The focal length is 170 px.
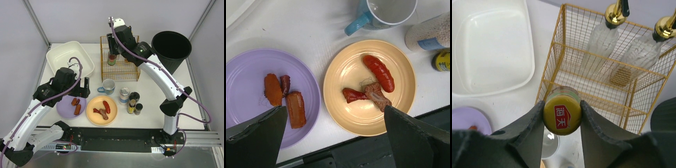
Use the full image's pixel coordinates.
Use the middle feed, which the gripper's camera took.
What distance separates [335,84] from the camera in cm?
34.9

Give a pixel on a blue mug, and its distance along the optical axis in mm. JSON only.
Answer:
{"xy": [387, 9], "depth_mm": 325}

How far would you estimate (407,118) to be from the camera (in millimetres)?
106

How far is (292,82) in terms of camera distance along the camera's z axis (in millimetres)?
340

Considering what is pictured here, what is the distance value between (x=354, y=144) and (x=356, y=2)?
309 mm

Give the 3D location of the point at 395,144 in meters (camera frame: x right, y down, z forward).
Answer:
(0.042, 0.043, 0.120)

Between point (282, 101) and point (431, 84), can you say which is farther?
point (431, 84)

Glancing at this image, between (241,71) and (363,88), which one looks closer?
(241,71)

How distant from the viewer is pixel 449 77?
404mm

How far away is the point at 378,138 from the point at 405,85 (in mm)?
136

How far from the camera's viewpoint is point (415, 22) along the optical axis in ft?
1.229

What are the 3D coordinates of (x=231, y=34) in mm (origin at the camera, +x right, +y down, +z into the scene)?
(-201, -94, 317)

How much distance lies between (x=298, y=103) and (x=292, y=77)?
5.4cm

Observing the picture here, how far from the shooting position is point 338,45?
35.3 cm

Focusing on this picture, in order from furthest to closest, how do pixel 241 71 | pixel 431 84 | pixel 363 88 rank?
pixel 431 84 > pixel 363 88 > pixel 241 71

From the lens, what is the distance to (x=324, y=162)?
37.1 centimetres

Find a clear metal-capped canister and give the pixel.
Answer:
(449,26)

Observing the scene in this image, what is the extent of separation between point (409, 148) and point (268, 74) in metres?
0.293

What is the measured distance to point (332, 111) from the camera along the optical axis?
342 millimetres
